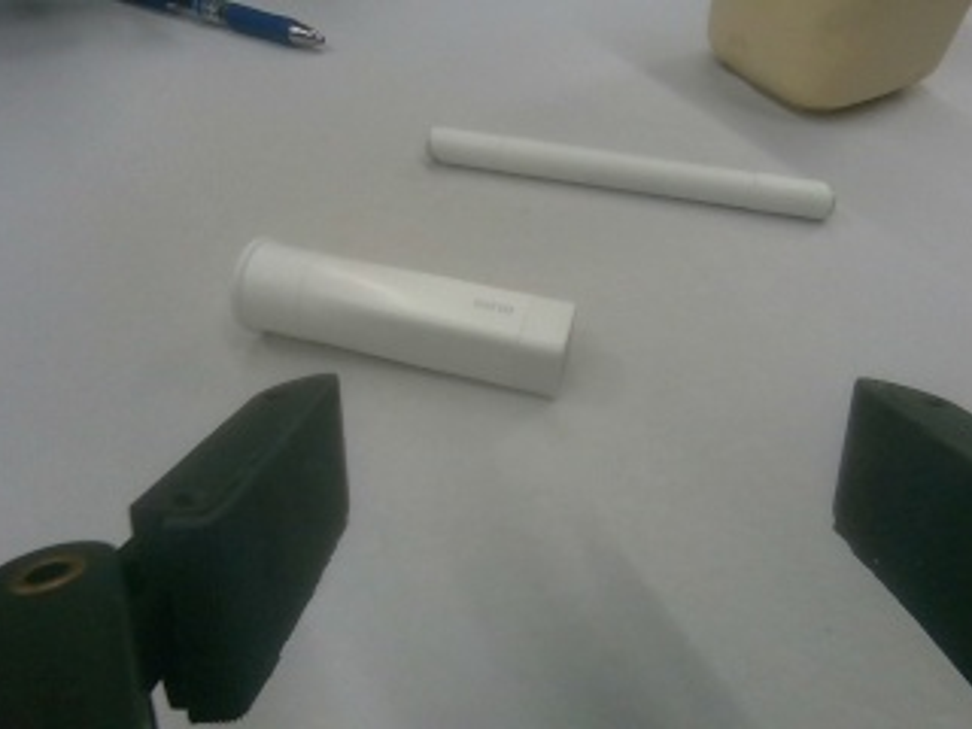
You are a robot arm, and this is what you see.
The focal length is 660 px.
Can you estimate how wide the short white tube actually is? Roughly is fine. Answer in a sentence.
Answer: I'd say 2 centimetres.
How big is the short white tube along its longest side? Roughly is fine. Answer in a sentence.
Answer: I'd say 9 centimetres.
